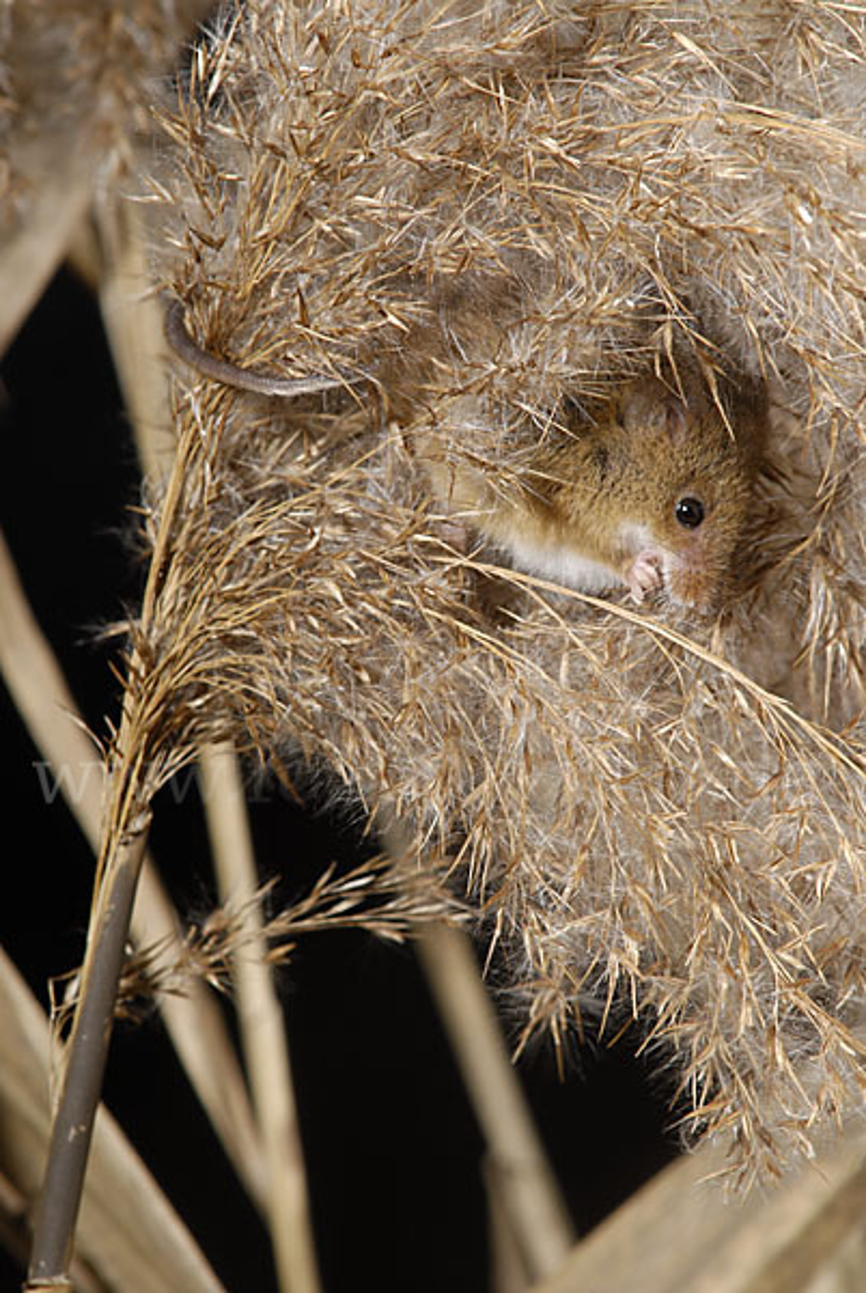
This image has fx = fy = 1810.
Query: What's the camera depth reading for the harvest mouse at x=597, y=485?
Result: 17.2 centimetres
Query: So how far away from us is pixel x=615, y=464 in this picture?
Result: 17.1 centimetres
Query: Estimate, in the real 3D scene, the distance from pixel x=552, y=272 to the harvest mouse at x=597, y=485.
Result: 2.4 centimetres
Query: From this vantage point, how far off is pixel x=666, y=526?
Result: 17.1 centimetres
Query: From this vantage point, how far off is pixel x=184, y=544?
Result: 15.3 centimetres
